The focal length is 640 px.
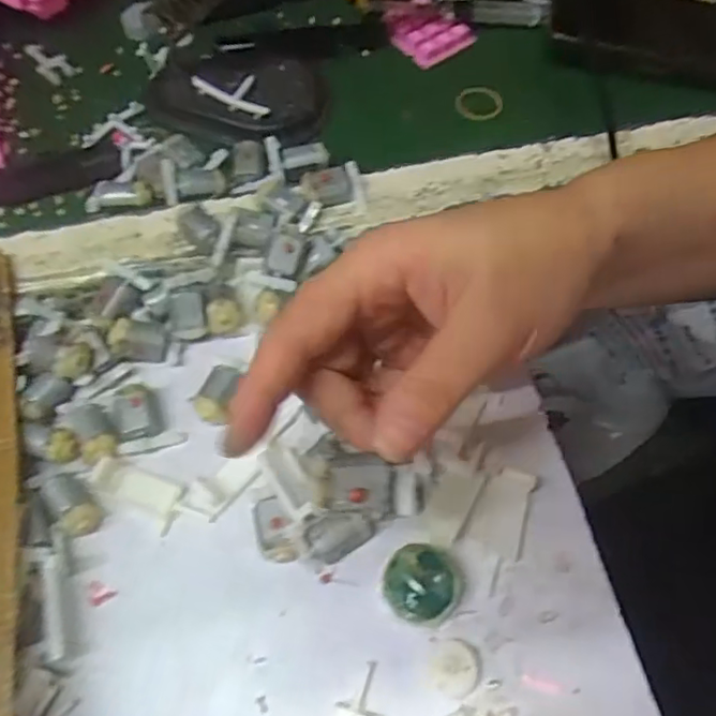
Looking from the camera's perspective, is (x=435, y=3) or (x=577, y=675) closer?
(x=577, y=675)

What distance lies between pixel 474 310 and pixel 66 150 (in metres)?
0.33

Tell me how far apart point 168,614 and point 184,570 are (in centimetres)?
2.0

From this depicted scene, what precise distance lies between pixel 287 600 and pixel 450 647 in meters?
0.07

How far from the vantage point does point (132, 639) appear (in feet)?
0.94

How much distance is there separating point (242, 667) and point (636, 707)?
0.546ft

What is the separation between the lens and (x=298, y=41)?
0.45 metres

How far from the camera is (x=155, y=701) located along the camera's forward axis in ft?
0.90

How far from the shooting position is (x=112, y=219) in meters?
0.38

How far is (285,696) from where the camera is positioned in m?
0.27

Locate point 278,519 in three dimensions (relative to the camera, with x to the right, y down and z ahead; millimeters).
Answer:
(-36, 73, 293)

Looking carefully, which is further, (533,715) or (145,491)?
(145,491)

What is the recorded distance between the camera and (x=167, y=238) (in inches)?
14.44

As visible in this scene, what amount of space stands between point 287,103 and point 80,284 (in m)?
0.18

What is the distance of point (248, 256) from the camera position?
0.36 meters

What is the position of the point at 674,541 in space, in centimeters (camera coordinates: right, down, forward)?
(19.9, 11.6, 40.5)

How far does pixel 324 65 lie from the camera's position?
448 millimetres

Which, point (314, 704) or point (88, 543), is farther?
point (88, 543)

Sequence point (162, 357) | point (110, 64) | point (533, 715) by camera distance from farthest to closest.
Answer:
point (110, 64)
point (162, 357)
point (533, 715)

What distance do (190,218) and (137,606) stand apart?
0.20 metres

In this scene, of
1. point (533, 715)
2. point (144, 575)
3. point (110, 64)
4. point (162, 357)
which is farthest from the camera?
point (110, 64)

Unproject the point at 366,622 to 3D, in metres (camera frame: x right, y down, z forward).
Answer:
(0.004, 0.118, 0.287)

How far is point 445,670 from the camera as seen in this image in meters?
0.27
